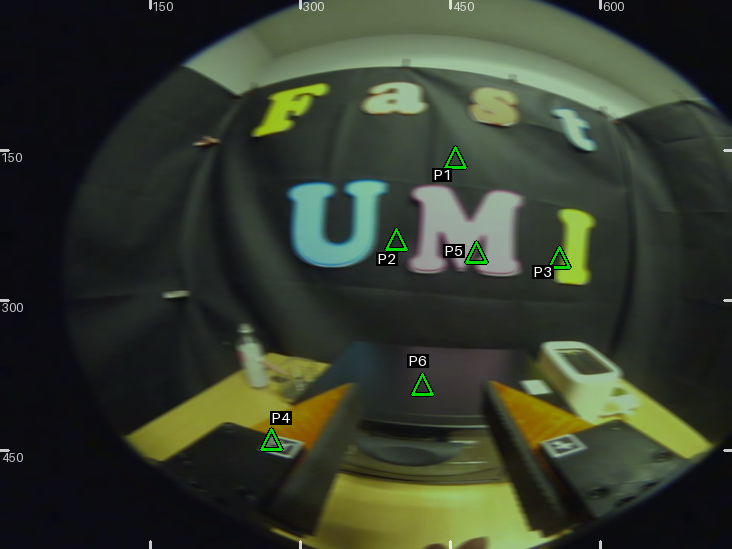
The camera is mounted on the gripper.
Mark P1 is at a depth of 710 millimetres.
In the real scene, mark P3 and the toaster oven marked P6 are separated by 752 millimetres, point to point.
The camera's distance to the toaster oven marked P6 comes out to 261 millimetres.
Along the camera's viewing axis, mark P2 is 752 millimetres out.
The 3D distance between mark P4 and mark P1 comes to 885 millimetres.
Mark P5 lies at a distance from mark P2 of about 253 millimetres.
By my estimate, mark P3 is 668 millimetres from the camera.
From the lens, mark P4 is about 70 millimetres away.
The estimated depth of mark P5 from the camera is 721 millimetres.
